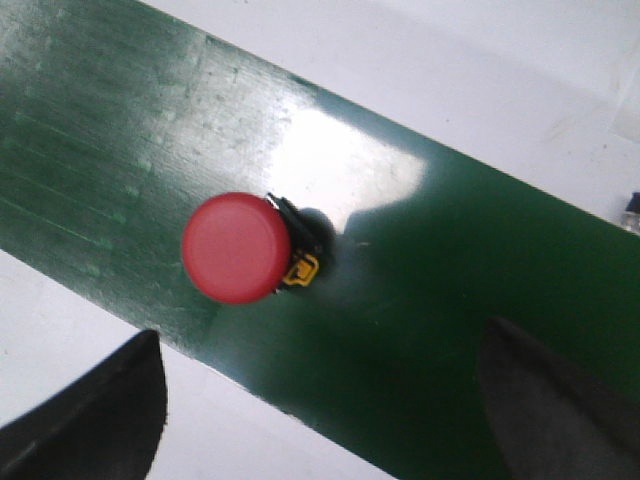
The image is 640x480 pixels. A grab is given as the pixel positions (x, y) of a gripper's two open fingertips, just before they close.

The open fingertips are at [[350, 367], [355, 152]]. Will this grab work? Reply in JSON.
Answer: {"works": false, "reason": "misses"}

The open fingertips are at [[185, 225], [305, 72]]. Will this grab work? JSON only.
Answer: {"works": false, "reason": "slips"}

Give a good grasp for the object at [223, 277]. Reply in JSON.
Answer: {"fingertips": [[245, 168], [267, 321]]}

